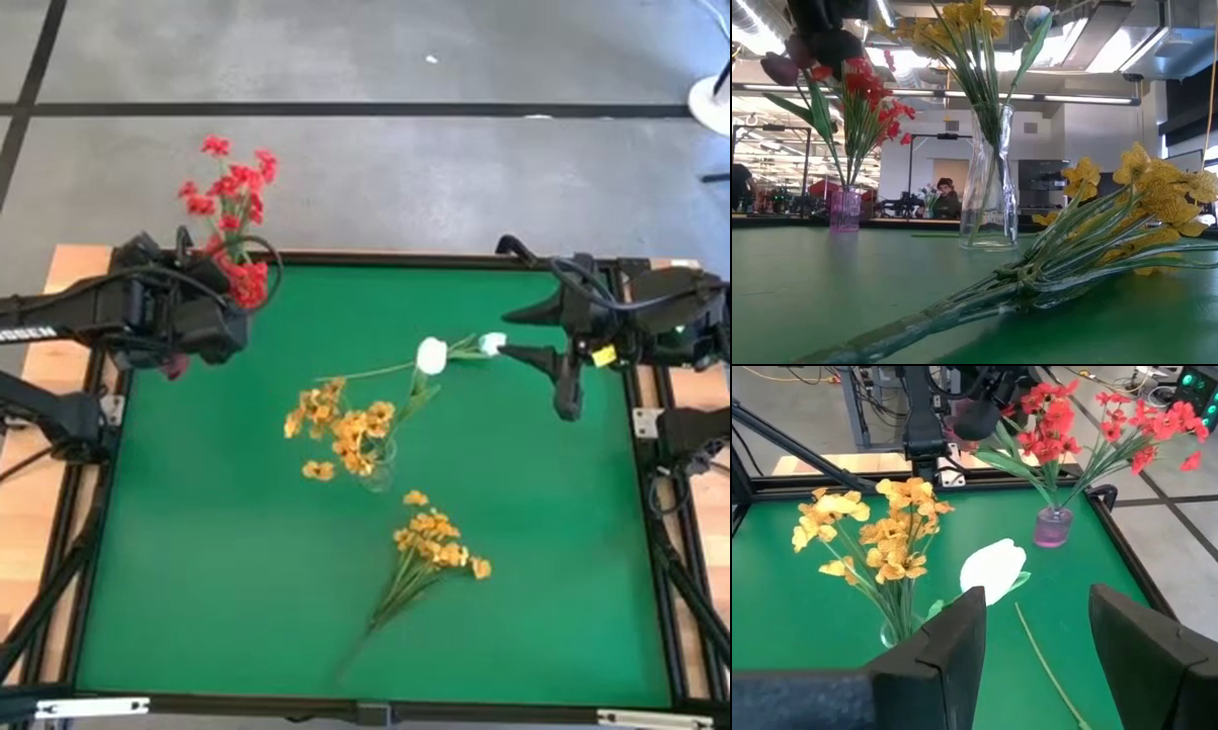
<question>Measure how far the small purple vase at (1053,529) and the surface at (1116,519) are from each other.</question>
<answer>Roughly 157.3 centimeters in a straight line.</answer>
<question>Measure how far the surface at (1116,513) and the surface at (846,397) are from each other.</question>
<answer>Roughly 174.1 centimeters in a straight line.</answer>
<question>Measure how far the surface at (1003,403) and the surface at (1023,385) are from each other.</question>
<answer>Roughly 4.2 centimeters in a straight line.</answer>
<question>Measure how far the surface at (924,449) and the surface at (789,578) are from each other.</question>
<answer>Roughly 32.9 centimeters in a straight line.</answer>
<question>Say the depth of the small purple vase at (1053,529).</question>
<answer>I'd say 59.1 centimeters.</answer>
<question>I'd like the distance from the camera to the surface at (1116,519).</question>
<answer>About 197.6 centimeters.</answer>
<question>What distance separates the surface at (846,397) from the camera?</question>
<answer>About 192.2 centimeters.</answer>
